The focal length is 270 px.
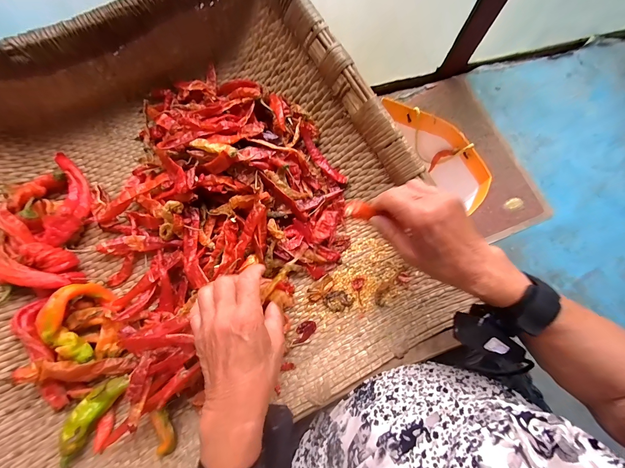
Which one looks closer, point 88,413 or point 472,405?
point 472,405

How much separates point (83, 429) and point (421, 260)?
1.302 ft

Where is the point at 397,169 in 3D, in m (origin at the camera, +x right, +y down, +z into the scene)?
(0.114, -0.086, 0.362)

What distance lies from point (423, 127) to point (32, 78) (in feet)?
2.077

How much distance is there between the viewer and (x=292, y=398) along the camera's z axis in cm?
32.2

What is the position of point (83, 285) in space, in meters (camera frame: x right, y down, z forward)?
(-0.286, 0.064, 0.338)

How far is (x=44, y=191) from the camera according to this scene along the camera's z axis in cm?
38.2

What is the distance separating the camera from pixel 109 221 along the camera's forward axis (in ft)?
1.246

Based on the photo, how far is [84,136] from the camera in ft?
1.413

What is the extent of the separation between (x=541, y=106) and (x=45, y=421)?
150.4cm

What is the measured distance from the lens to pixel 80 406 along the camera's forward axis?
0.301 meters

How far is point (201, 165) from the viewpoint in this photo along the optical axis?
369 mm

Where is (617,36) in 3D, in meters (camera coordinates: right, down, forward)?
(1.182, -0.768, 1.052)

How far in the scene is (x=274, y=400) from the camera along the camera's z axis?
31.7 cm

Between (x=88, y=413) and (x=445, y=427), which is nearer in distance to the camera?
(x=445, y=427)

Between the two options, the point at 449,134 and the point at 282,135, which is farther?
the point at 449,134

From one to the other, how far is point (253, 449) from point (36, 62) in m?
0.515

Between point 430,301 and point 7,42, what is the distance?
2.041 ft

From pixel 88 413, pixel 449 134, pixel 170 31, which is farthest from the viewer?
pixel 449 134

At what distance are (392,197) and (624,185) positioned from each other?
1.229 meters

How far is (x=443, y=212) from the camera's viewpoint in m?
0.246

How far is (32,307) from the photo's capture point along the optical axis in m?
0.332

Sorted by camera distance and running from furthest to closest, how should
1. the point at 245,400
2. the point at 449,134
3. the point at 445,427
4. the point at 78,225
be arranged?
the point at 449,134
the point at 78,225
the point at 445,427
the point at 245,400
